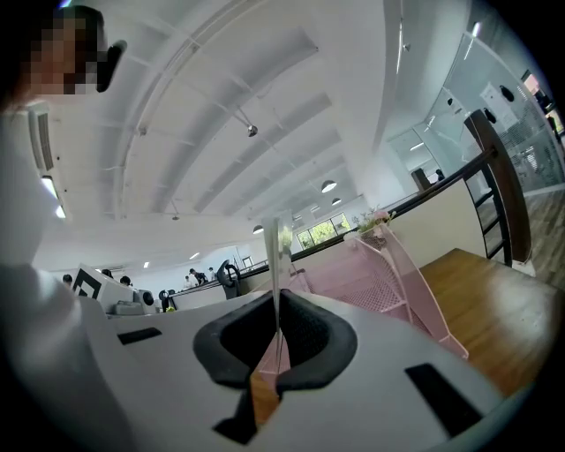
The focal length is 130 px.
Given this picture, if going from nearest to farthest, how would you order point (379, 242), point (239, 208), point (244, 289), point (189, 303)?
1. point (379, 242)
2. point (244, 289)
3. point (189, 303)
4. point (239, 208)

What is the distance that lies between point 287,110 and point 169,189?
11.430 feet

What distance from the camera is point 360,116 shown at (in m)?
1.74

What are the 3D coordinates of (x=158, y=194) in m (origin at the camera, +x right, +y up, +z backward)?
(-3.289, 0.801, -2.786)

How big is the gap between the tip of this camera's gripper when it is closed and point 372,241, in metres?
0.40

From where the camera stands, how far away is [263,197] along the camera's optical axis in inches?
207.82

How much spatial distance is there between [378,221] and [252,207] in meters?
5.49

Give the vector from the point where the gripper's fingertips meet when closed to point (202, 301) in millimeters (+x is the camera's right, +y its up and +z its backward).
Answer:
(-850, -788, -1108)

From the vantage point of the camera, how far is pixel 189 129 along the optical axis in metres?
1.87

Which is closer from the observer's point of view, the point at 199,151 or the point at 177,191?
the point at 199,151

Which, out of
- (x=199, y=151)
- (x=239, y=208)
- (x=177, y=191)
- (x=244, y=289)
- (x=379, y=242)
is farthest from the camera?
(x=239, y=208)

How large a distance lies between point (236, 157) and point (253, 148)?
515 millimetres

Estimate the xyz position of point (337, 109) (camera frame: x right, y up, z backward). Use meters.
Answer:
(1.258, 2.575, -2.289)

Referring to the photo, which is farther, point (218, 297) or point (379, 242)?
point (218, 297)

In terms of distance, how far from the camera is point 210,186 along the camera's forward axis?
377.9cm

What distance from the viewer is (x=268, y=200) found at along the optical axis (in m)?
5.57

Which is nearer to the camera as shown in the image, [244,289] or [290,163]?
[244,289]

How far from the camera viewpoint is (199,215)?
441.5 cm

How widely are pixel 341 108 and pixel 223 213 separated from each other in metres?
5.24

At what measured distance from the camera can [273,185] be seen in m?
4.85

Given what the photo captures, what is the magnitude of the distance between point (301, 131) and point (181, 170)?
3.11m

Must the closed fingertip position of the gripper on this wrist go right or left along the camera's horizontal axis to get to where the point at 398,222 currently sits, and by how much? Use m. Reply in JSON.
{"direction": "right", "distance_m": 0.535}

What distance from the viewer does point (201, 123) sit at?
6.189 ft

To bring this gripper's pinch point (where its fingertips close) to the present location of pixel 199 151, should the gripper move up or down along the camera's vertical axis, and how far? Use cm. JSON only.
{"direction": "up", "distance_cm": 153.3}

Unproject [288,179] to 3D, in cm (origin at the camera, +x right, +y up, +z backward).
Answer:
(25.9, 165.5, -476.6)

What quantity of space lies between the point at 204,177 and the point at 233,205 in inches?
72.31

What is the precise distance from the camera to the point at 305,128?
9.679ft
